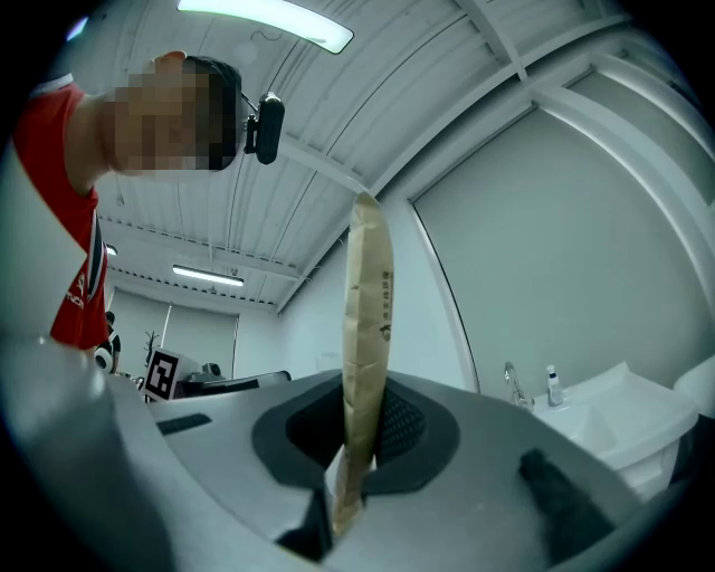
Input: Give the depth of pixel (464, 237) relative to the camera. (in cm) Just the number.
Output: 107.6
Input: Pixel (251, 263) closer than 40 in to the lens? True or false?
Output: False.
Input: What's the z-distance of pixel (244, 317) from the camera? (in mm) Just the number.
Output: 3463
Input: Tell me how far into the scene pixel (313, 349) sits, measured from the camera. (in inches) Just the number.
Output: 87.3
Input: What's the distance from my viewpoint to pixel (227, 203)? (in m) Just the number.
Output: 1.560
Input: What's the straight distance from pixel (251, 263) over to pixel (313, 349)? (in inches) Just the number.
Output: 63.4
